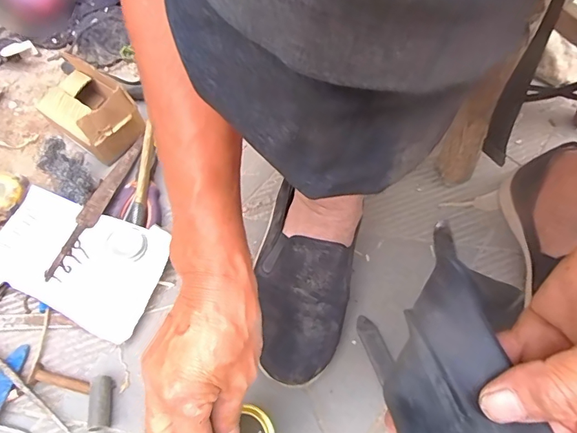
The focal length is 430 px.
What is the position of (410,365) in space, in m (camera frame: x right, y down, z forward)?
(0.057, 0.070, 0.207)

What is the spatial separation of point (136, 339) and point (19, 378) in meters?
0.112

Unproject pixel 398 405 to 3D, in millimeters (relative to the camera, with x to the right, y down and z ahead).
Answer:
(49, 86, 199)

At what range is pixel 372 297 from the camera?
0.465 m

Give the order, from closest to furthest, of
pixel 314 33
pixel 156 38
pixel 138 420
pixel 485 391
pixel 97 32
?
pixel 314 33
pixel 485 391
pixel 156 38
pixel 138 420
pixel 97 32

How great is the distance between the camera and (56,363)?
413mm

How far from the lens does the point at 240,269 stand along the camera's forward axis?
27.7cm

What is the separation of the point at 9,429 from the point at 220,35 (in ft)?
1.364

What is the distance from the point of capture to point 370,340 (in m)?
0.437

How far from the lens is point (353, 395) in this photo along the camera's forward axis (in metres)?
0.416

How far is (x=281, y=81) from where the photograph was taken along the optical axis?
0.144 meters

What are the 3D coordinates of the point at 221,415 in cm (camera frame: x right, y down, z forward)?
(-4.5, 13.3, 28.2)

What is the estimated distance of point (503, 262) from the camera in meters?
0.495

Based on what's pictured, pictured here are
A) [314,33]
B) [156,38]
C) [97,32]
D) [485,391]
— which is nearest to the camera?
[314,33]

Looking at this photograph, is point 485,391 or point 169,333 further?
point 169,333

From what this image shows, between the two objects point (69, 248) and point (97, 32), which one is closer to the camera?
point (69, 248)

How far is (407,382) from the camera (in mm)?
204

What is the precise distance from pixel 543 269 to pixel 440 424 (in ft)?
1.038

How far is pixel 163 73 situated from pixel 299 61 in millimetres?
163

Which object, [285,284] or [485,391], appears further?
[285,284]

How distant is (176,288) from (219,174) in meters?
0.236

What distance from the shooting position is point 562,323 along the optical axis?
203 mm

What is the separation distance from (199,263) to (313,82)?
170 millimetres
